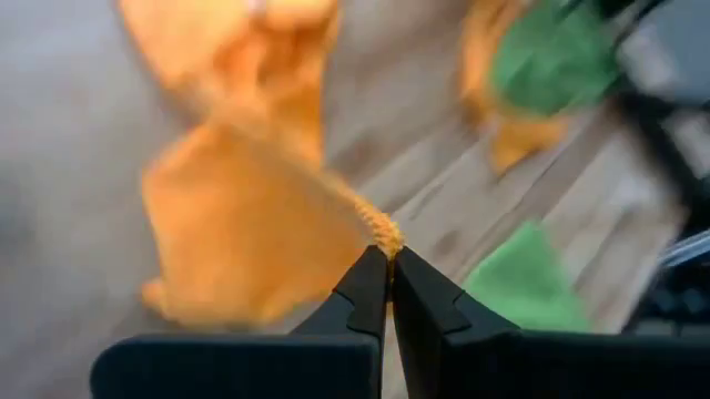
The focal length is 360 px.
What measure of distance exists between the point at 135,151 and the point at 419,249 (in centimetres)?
28.4

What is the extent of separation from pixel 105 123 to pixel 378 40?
293 millimetres

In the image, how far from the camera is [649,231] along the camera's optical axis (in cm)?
54.3

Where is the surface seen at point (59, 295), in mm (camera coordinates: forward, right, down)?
(265, -222, 69)

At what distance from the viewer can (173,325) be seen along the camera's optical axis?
28.8 cm

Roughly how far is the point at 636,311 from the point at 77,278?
650mm

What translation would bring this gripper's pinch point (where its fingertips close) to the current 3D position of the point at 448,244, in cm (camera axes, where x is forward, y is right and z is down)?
(29.1, 9.2, 2.7)

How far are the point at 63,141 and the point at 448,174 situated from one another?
1.206ft

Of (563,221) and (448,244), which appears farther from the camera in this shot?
(563,221)

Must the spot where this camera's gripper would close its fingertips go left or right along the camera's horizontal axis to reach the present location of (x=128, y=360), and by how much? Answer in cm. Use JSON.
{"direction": "left", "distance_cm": 3.2}

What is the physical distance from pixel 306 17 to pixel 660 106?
53.9cm

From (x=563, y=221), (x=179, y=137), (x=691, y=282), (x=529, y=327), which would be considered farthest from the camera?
(x=691, y=282)

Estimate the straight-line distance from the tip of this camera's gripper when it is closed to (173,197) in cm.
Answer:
24.0

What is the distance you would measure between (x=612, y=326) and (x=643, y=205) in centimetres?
20.5

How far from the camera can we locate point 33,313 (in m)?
0.258

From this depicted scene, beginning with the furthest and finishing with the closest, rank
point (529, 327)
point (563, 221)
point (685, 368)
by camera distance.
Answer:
point (563, 221) → point (529, 327) → point (685, 368)

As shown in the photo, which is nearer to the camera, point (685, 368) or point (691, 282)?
point (685, 368)

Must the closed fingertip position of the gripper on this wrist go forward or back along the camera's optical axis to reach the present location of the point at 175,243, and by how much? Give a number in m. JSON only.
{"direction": "forward", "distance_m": 0.173}

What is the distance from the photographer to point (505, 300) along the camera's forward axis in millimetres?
394

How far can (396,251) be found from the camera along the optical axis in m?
0.098

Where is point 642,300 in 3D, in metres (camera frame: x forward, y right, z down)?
(0.506, 0.407, 0.140)

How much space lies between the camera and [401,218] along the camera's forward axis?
0.385 m

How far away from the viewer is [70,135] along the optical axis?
28.6 centimetres

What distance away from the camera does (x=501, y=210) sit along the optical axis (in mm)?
440

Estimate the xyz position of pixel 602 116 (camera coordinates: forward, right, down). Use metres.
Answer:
(0.554, 0.382, -0.134)

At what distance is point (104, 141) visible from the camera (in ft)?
0.968

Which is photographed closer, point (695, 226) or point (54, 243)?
point (54, 243)
